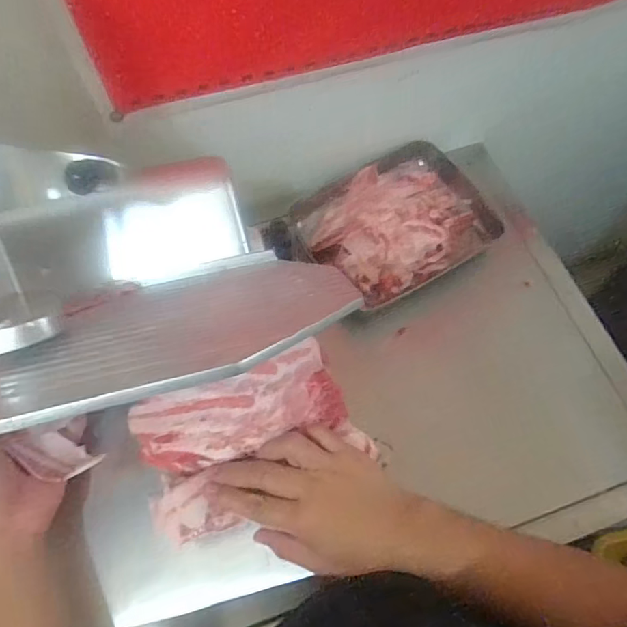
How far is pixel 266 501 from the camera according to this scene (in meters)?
0.421

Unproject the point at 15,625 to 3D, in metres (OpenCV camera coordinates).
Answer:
(-0.215, 0.225, 0.370)

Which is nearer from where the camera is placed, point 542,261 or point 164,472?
point 164,472

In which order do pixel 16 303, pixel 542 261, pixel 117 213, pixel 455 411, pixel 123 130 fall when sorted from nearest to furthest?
pixel 16 303, pixel 117 213, pixel 123 130, pixel 542 261, pixel 455 411

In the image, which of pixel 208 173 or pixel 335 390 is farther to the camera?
pixel 208 173

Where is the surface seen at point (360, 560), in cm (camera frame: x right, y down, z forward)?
(3.8, 19.8, 41.2)

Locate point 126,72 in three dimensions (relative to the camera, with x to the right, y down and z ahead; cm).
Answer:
(-23.1, -29.8, 63.5)

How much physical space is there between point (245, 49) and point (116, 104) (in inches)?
7.18

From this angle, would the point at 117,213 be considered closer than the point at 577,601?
No

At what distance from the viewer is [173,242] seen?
1.844 ft

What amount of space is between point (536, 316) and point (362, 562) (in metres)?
0.570

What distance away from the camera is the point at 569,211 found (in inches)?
49.56

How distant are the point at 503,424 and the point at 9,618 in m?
0.785

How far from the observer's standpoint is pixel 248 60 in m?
0.690

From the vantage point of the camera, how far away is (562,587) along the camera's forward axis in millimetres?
394

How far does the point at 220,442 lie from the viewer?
1.465 ft

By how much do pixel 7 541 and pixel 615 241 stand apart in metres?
1.180

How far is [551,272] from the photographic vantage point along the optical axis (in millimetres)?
816

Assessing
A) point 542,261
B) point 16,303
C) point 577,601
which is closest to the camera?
point 577,601

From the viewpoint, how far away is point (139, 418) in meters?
0.450

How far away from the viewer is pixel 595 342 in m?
0.768

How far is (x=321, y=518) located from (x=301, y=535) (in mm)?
22

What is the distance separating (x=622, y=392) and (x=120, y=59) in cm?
80.5
